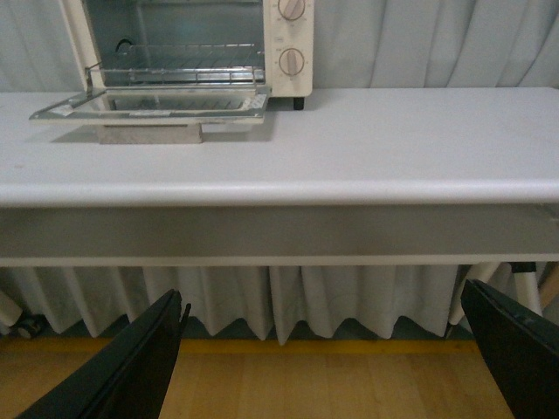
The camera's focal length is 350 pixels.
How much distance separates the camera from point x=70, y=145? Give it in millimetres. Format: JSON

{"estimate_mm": 436}

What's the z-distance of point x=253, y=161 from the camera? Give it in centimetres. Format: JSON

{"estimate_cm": 38.8}

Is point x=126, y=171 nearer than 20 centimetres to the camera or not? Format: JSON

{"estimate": false}

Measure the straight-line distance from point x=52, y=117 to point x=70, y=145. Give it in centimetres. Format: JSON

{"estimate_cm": 5.5}

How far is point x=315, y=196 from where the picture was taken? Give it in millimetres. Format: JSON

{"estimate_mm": 372}

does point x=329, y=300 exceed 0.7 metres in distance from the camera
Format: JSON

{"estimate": true}

